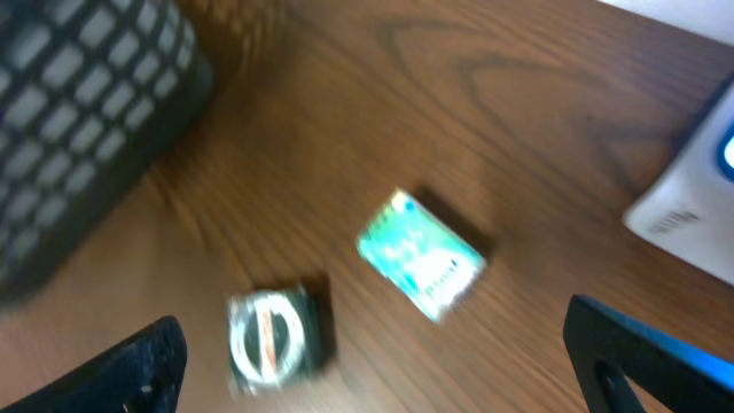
Robot gripper question: is the grey plastic basket at (x=106, y=73) within 400 mm of the fingertips in a straight line? Yes or no?
=> Yes
To reach the grey plastic basket at (x=106, y=73), does the mint packet need to go left or right, judging by the image?
=> Left
In the camera image, is the mint packet up or down from the grey plastic basket at (x=106, y=73)?
=> Down
